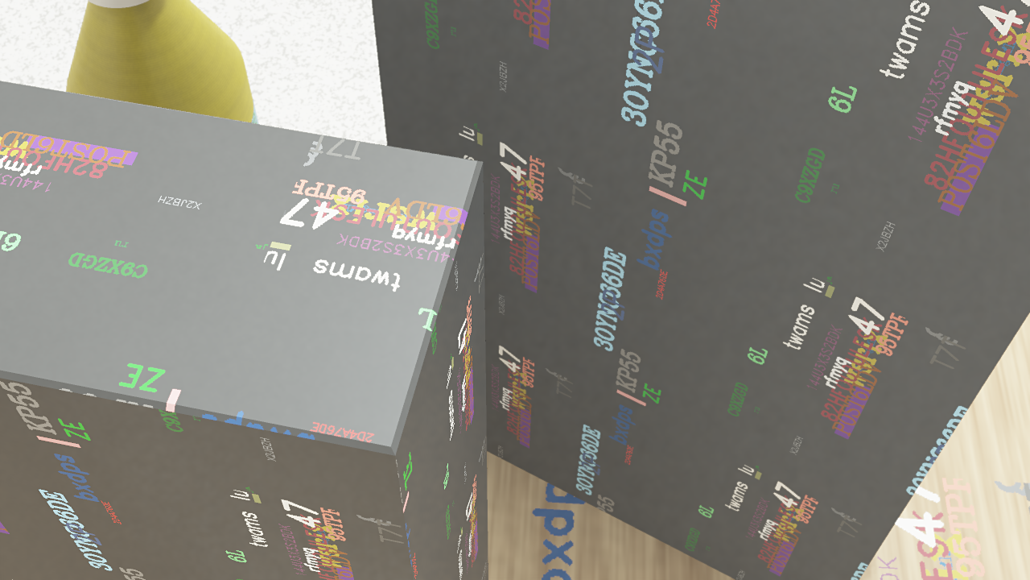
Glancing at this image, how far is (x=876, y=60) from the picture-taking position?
25.2 centimetres

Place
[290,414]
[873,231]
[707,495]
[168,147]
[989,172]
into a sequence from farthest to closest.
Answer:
[707,495]
[873,231]
[989,172]
[168,147]
[290,414]

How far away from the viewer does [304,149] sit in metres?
0.196

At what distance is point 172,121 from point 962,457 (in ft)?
1.285

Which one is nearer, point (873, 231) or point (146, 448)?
point (146, 448)

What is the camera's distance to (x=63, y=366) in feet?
0.564

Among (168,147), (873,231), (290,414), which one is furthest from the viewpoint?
(873,231)

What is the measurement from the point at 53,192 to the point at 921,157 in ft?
0.583

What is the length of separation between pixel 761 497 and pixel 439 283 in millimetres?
255

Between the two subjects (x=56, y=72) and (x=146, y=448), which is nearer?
(x=146, y=448)

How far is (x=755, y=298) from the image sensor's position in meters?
0.331

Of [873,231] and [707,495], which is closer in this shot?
[873,231]

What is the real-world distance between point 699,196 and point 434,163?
132 mm

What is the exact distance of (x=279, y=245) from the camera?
185 mm

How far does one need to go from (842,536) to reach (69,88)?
0.302 metres

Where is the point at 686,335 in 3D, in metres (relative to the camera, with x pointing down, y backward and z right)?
(0.013, -0.360, 0.051)

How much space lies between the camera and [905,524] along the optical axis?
1.568 feet

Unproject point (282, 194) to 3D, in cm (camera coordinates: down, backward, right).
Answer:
(-1.5, -19.1, -3.6)

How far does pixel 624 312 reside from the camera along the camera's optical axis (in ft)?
1.207

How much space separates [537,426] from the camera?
0.454 meters

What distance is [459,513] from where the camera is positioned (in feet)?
0.814

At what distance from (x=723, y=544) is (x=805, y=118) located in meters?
0.218

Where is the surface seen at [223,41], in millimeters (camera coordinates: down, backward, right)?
(-86, -423, -101)
